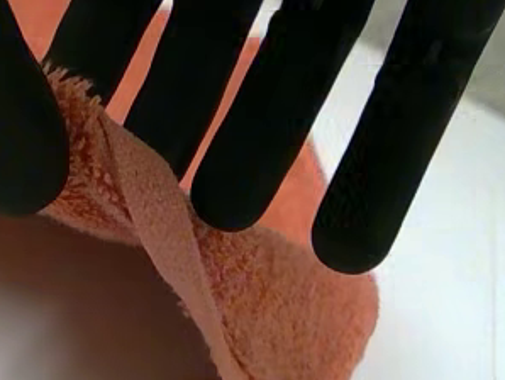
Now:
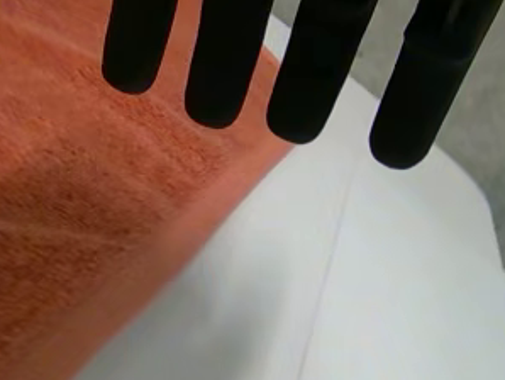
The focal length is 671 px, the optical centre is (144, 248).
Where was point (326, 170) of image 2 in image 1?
[471, 216]
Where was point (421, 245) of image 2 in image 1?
out of view
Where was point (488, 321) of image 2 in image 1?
out of view
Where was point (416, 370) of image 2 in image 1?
out of view
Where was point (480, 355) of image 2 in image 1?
out of view
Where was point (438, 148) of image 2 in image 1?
out of view
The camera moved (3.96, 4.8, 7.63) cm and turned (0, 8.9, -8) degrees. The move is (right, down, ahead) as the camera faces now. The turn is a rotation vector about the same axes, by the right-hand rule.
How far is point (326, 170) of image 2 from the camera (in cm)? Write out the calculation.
Same point in image 1: (471, 216)
Lens distortion: small
Without the rotation = (471, 216) rotated by (0, -8.9, 8) degrees = (352, 254)
Parallax in y = 254 - 170 = 84 px
Pixels from centre = 254 - 248 = 6 px
Depth = (focal length × move down - pixels from centre × move ahead) / parallax = (671 × 4.8 - 6 × 7.63) / 84 = (3220.8 - 45.78) / 84 = 3175.02 / 84 = 37.8 cm
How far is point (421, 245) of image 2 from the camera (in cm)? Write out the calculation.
Same point in image 1: out of view, so can't triangulate
Depth by eye ≈ 37.6 cm
